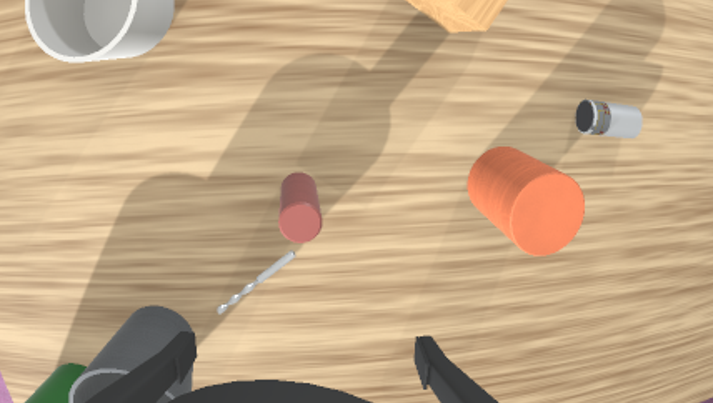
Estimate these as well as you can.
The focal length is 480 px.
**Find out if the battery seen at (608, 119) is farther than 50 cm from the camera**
No.

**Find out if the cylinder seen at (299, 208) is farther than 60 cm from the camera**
No.

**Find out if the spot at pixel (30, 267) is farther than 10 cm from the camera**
Yes.

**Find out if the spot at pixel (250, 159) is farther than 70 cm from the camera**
No.

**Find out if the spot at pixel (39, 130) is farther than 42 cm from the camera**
No.

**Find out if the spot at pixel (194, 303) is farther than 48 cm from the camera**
No.

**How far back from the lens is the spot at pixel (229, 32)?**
29.7 cm.

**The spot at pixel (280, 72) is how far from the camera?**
31.0 cm.

